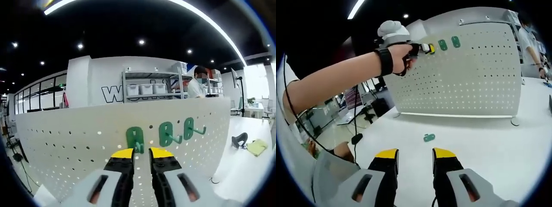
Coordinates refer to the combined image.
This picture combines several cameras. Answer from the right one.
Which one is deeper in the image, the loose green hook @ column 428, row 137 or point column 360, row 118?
point column 360, row 118

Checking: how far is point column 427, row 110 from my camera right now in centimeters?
48.3

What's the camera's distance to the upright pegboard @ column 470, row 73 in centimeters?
27.0

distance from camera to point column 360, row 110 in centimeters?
71.5

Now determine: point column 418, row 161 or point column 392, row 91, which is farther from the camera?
point column 392, row 91

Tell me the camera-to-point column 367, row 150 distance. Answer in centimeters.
36.9

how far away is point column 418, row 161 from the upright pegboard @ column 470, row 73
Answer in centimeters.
35.2

